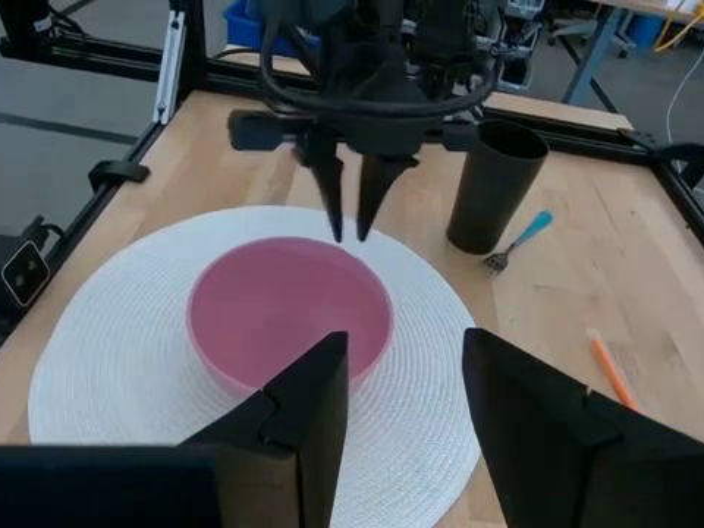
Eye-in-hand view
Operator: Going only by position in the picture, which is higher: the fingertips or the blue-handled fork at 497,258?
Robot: the blue-handled fork at 497,258
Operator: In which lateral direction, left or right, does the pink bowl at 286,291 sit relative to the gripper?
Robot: left
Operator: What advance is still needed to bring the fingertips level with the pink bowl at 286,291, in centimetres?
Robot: approx. 27.3 cm
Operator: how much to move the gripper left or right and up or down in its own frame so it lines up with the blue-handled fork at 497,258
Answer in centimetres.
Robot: 14.5 cm to the right, 12.2 cm down
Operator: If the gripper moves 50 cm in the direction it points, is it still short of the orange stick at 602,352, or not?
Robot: nope
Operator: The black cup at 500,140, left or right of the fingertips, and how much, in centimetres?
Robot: 13.7 cm to the right
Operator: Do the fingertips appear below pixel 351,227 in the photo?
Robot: yep
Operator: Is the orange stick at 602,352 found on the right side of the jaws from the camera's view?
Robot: yep
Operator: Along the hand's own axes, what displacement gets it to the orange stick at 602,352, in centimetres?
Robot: 22.3 cm to the right, 18.0 cm down, 29.7 cm forward
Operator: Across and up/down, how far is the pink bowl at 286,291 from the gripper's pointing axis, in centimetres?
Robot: 7.1 cm to the left, 10.6 cm down
